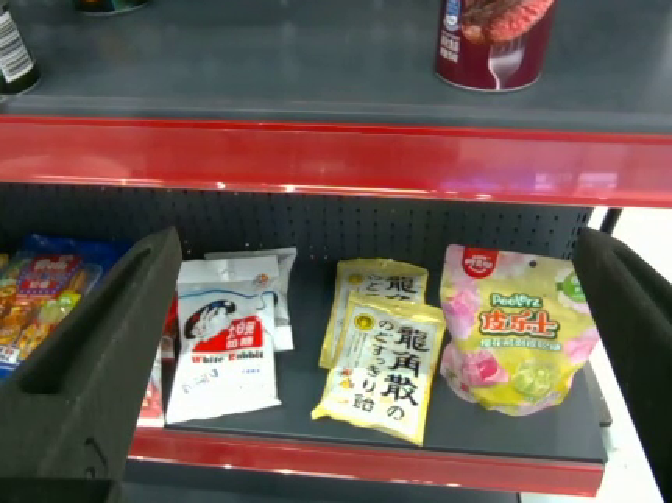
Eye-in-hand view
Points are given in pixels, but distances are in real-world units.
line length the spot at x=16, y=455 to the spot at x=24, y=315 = 74 cm
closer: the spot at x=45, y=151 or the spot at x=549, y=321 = the spot at x=45, y=151
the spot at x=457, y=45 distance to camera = 30 cm
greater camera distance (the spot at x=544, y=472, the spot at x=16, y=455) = the spot at x=544, y=472
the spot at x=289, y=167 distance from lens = 30 cm
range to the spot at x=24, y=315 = 70 cm
